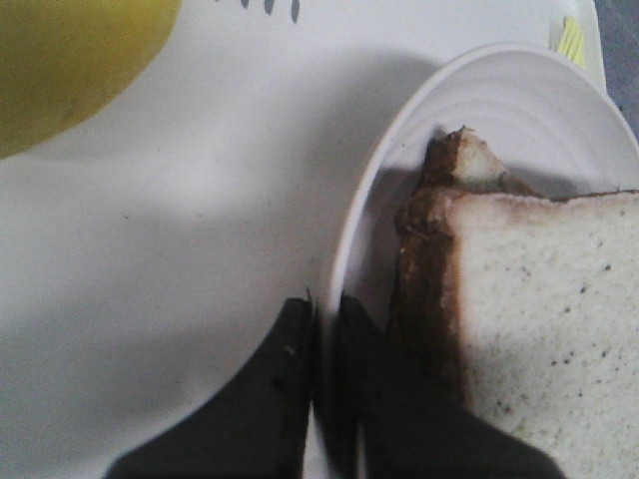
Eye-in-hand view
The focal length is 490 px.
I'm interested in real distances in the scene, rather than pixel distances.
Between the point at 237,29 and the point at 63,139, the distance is 7.7 cm.
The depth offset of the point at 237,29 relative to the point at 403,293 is 3.9 cm.
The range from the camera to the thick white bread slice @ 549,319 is 13.6 cm.
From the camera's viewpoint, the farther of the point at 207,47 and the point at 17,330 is the point at 207,47.
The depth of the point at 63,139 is 14.2 cm.
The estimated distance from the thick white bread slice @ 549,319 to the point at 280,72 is 13.1 cm.
